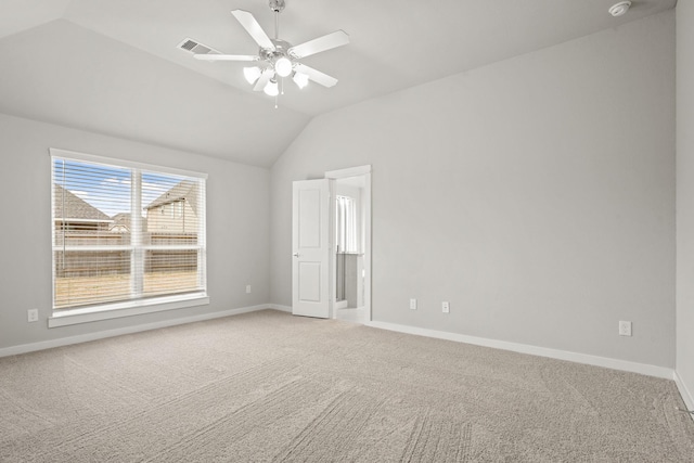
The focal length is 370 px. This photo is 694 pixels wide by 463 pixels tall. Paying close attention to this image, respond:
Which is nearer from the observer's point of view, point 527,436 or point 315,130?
point 527,436

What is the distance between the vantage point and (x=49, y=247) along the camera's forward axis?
12.8 feet

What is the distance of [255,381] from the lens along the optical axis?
2.97m

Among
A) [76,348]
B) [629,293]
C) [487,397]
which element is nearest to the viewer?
[487,397]

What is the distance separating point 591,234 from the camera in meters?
3.36

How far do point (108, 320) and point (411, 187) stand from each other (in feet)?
13.0

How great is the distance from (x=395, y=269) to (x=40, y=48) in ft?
13.7

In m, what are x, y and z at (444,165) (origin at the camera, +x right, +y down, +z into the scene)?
(1.14, -0.78, 4.29)

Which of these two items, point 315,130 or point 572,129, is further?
point 315,130

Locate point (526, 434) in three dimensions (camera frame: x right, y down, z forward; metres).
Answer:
(1.06, 1.19, 2.15)

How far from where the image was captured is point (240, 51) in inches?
142

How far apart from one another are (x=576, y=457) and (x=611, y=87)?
3.05m

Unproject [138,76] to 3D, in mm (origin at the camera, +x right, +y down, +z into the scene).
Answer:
(-2168, -1610, 3791)

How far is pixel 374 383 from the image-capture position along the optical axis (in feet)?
9.61

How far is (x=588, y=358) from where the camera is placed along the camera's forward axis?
3.35 metres

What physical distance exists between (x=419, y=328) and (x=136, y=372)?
2996 mm

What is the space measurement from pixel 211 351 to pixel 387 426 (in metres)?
2.21

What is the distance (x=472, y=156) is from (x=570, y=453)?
2.94 metres

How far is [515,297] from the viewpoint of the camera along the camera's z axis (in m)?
3.77

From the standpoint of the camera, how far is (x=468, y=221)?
4.09 meters

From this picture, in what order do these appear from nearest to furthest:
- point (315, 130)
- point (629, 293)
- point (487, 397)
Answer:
point (487, 397) < point (629, 293) < point (315, 130)

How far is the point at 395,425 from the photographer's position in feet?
7.41
